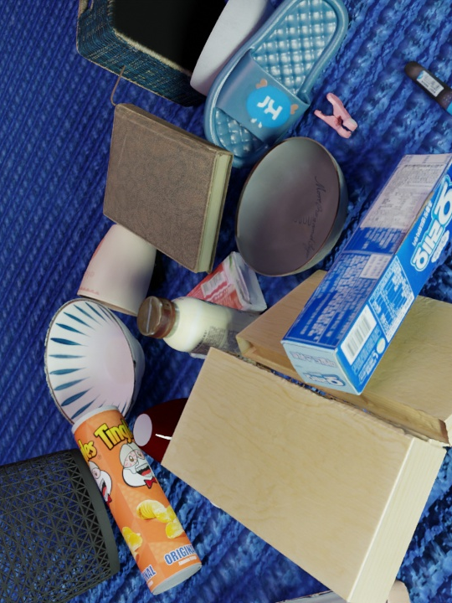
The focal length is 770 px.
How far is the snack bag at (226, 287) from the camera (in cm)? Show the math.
Edge pixels: (189, 296), (236, 252)
Physical size: about 7.5 cm
Size in pixels = sqrt((236 - 189)^2 + (296 - 252)^2) = 64 px
Distance from the camera = focal length * physical size / size in pixels = 770 * 7.5 / 64 = 90.2 cm
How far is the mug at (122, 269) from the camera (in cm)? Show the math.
Edge pixels: (134, 233), (105, 306)
Physical size: about 10.3 cm
Size in pixels = sqrt((134 - 105)^2 + (306 - 233)^2) = 79 px
Distance from the camera = focal length * physical size / size in pixels = 770 * 10.3 / 79 = 100.4 cm
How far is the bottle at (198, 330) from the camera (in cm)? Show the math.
Edge pixels: (137, 316), (236, 340)
Physical size: about 10.6 cm
Size in pixels = sqrt((236 - 137)^2 + (340 - 316)^2) = 102 px
Distance from the camera = focal length * physical size / size in pixels = 770 * 10.6 / 102 = 80.0 cm
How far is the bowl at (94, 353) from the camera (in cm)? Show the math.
Edge pixels: (75, 298), (75, 422)
Physical size: about 16.2 cm
Size in pixels = 422 - 298 = 124 px
Distance from the camera = focal length * physical size / size in pixels = 770 * 16.2 / 124 = 100.6 cm
